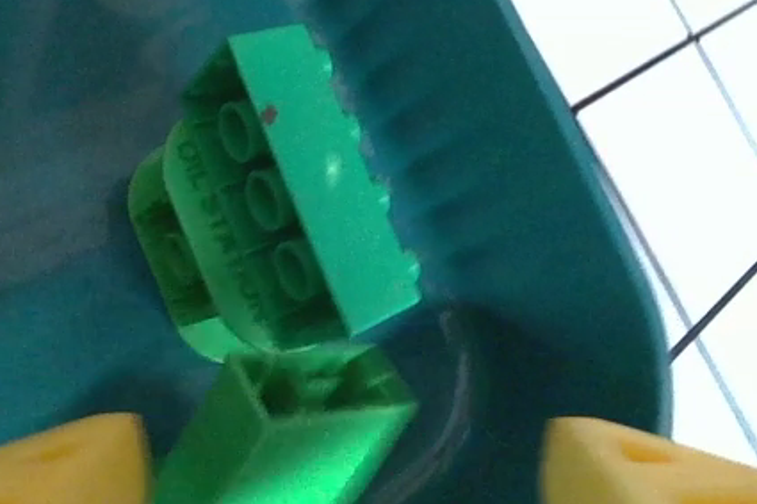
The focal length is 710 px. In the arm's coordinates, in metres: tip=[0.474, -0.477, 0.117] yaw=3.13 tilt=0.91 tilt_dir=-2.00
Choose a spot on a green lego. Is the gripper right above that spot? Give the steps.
Green lego: at (275, 476)
Spot straight below the gripper: (264, 450)
Error right in the image ≈ 0.004 m
Error up in the image ≈ -0.004 m
Image right, in the arm's axes = (cos(yaw), sin(yaw)) = (cos(3.13), sin(3.13)) = (-1.000, 0.012)
Image up, in the arm's axes = (-sin(yaw), cos(yaw)) = (-0.012, -1.000)
Move = error right × image right + error up × image up = 0.004 × (-1.000, 0.012) + (-0.004) × (-0.012, -1.000) = (-0.004, 0.004) m
Target = tip + move = (0.474, -0.477) + (-0.004, 0.004) = (0.470, -0.473) m
Distance to move = √((-0.004)² + 0.004²) = 0.006 m
Lined up (within 0.02 m)? 0.006 < 0.02, so yes
